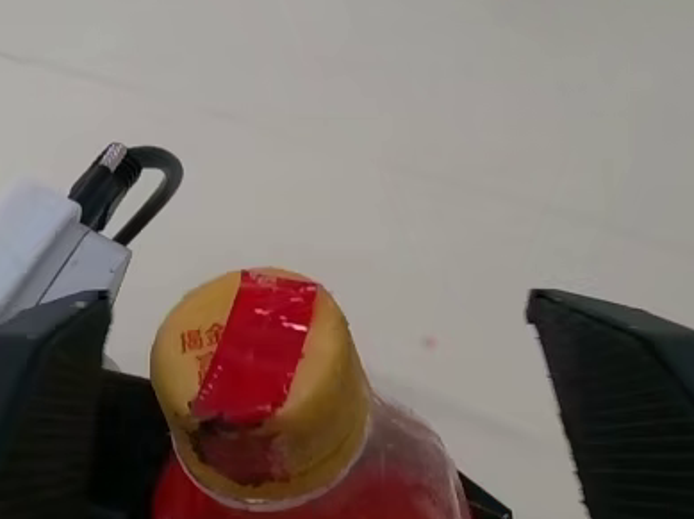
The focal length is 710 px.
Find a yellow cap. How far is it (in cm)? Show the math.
Position in the image: (288, 450)
Edges: (223, 275), (298, 495)
Apparent span = √((298 - 223)² + (495 - 275)²) = 232 px
Physical span ≈ 3.3 cm
Distance = focal length · physical span / apparent span = 710 · 3.3 / 232 = 10.1 cm
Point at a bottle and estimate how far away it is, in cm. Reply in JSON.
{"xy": [309, 507], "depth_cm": 11.2}
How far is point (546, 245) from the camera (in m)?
0.337
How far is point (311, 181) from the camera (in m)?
0.401
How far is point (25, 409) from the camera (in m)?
0.070
